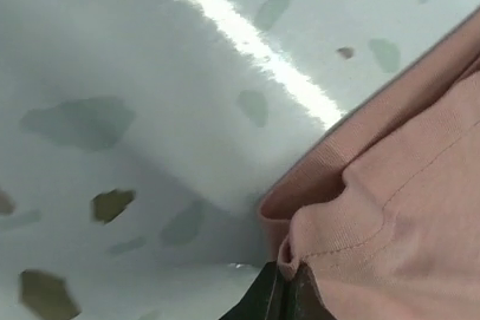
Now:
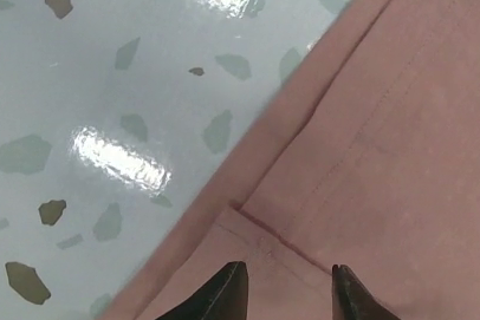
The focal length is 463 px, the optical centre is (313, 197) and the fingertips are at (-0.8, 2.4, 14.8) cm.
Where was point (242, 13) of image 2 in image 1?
out of view
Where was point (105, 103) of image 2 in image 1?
[225, 70]
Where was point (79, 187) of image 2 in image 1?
[160, 175]
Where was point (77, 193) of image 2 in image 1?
[154, 183]
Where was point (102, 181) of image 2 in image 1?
[191, 171]
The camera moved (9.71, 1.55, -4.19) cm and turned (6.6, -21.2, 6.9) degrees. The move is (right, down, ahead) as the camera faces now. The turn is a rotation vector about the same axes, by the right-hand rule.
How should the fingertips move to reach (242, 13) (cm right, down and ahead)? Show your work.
In image 1: out of view, so can't triangulate
Estimated depth ≈ 16.5 cm
Right of the camera = (x − centre x) × depth / focal length = (242 − 313) × 16.5 / 463 = -2.5 cm
Down from the camera = (y − centre y) × depth / focal length = (13 − 197) × 16.5 / 463 = -6.6 cm
From the fingertips = (right, down, depth) − fingertips = (-2.5, -6.6, 16.5) − (-0.8, 2.4, 14.8) = (-1.7, -9.0, 1.7) cm
Is that point where the fingertips would close? no
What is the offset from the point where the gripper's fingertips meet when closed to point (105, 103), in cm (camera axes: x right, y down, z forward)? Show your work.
In image 1: (225, 70)
Lens distortion: small
Corrected for the turn = (225, 70) rotated by (-6.6, 21.2, -6.9) degrees = (387, 128)
Disparity in x = 387 − 105 = 282 px
Pixels from centre = 387 − 313 = 74 px
Depth = (focal length × move right − pixels from centre × move ahead) / disparity = (463 × 9.71 − 74 × (-4.19)) / 282 = (4495.73 − (-310.06)) / 282 = 4805.79 / 282 = 17.0 cm
Right of the camera = (x − centre x) × depth / focal length = (105 − 313) × 17.0 / 463 = -7.6 cm
Down from the camera = (y − centre y) × depth / focal length = (103 − 197) × 17.0 / 463 = -3.5 cm
From the fingertips = (right, down, depth) − fingertips = (-7.6, -3.5, 17.0) − (-0.8, 2.4, 14.8) = (-6.8, -5.9, 2.2) cm
Is that point where the fingertips would close? no
